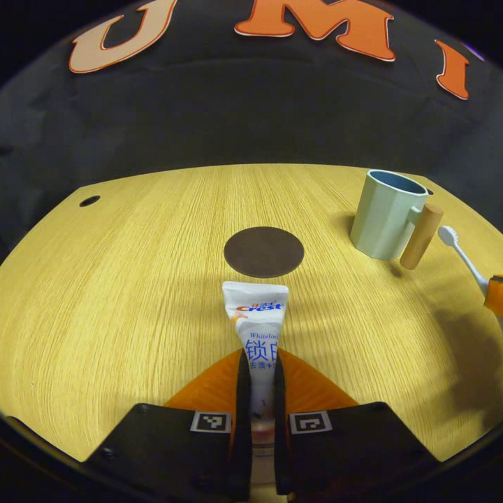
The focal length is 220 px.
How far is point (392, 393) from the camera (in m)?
0.12
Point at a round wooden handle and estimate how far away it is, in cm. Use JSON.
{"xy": [423, 237], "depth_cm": 16.4}
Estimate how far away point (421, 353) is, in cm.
14.4
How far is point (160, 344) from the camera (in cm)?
15.2
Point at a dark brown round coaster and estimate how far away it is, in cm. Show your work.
Pixel: (263, 251)
Endpoints: (223, 252), (304, 252)
Span in pixels = 304 - 223 = 81 px
Physical span ≈ 8.8 cm
Distance = focal length * physical span / span in pixels = 220 * 8.8 / 81 = 23.9 cm
